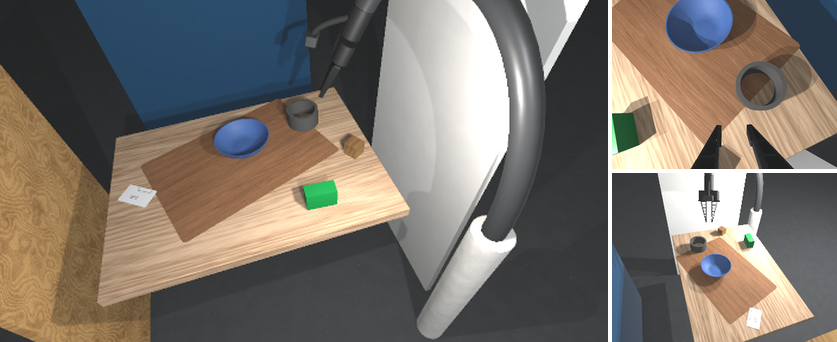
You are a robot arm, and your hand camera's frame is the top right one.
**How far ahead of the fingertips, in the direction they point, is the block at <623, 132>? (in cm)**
10.8 centimetres forward.

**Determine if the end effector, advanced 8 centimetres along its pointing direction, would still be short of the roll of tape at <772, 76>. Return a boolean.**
true

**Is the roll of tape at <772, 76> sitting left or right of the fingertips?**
Easy: right.

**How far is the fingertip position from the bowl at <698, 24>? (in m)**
Something like 0.285 metres.

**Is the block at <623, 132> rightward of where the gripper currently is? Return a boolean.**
false

